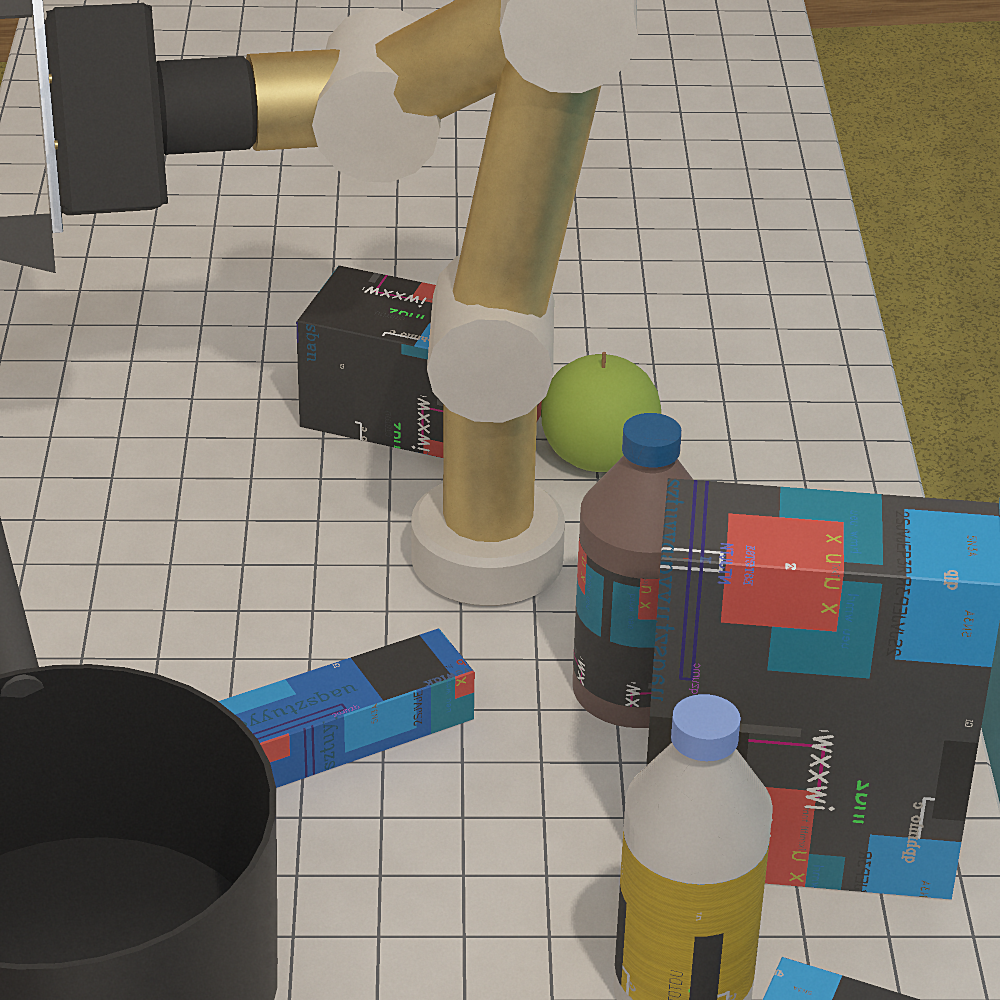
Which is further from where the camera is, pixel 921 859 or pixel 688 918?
pixel 921 859

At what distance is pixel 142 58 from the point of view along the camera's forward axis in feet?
4.50

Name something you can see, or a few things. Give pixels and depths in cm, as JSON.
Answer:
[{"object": "bottle", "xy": [623, 573], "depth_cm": 136.7}]

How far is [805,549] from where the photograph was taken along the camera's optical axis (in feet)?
4.02

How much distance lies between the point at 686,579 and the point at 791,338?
21.36 inches

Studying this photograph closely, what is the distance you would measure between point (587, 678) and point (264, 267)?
493mm

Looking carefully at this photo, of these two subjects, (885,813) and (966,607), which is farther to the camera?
(885,813)

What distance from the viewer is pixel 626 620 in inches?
54.51

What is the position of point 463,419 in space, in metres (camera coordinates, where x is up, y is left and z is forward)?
(0.044, 0.020, 1.454)

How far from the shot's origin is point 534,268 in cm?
139.3

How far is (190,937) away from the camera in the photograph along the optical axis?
1.15 m

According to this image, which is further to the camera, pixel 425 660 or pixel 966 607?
pixel 425 660

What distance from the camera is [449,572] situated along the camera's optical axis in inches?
58.91

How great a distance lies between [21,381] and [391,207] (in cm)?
31.8

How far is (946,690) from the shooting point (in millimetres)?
1248

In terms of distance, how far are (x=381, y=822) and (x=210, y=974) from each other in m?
0.21

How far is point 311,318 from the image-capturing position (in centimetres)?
160.0

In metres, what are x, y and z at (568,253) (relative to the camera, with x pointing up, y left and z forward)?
(0.169, -0.047, 1.816)
